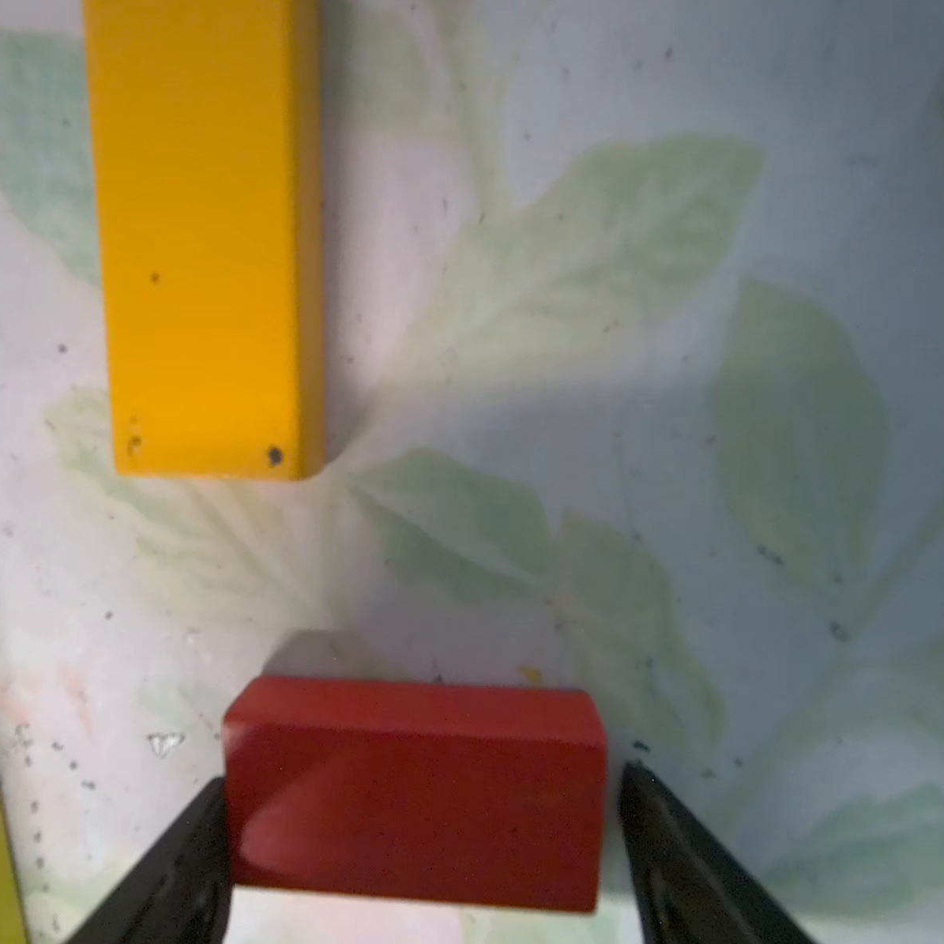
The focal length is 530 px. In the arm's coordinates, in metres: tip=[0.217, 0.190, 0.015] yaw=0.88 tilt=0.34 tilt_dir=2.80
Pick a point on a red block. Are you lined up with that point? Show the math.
Red block: at (418, 790)
Going straight down, the gripper lands at: (435, 790)
Error right in the picture ~ -0.002 m
Error up in the picture ~ 0.009 m
Picture right, in the arm's axes = (cos(yaw), sin(yaw)) = (cos(0.88), sin(0.88)) = (0.637, 0.771)
Picture up, in the arm's axes = (-sin(yaw), cos(yaw)) = (-0.771, 0.637)
Move = error right * picture right + error up * picture up = -0.002 * (0.637, 0.771) + 0.009 * (-0.771, 0.637) = (-0.008, 0.004) m
Goal = tip + move = (0.217, 0.190) + (-0.008, 0.004) = (0.209, 0.194) m
Length of the move = sqrt((-0.008)**2 + 0.004**2) = 0.009 m
Lined up (within 0.02 m)? 0.009 < 0.02, so yes
